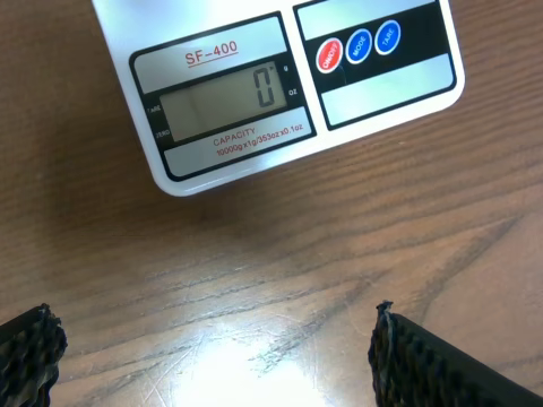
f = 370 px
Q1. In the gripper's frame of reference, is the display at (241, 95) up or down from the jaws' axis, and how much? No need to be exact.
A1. 0.04 m up

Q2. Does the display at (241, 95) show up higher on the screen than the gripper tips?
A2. yes

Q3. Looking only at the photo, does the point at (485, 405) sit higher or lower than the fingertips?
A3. lower

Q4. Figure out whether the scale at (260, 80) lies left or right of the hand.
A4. right

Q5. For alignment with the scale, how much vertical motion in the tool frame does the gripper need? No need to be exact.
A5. 0.05 m up

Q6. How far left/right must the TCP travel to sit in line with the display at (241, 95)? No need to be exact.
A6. 0.01 m to the right

